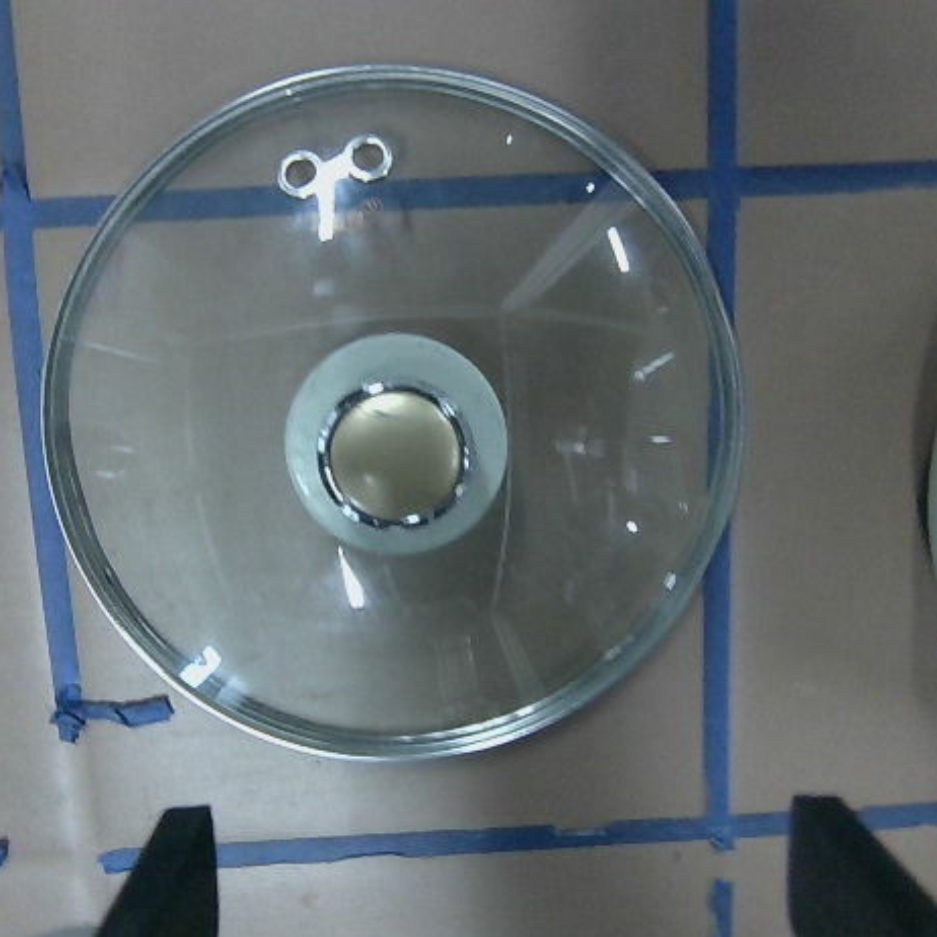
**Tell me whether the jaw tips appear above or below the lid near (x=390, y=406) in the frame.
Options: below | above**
below

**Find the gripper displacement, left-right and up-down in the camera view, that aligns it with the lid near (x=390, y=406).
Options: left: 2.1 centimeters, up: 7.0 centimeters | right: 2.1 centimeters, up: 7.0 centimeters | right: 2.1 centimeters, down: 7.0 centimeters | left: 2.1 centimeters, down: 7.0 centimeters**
left: 2.1 centimeters, up: 7.0 centimeters

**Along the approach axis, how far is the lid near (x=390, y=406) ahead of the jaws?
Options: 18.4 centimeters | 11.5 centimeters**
11.5 centimeters

